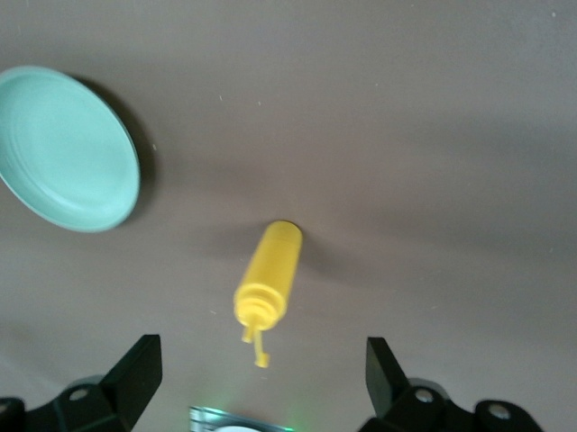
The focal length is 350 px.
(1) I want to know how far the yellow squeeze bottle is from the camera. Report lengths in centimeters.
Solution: 33.2 centimetres
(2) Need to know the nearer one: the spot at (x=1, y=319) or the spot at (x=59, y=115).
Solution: the spot at (x=59, y=115)
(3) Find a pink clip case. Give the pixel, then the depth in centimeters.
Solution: not in frame
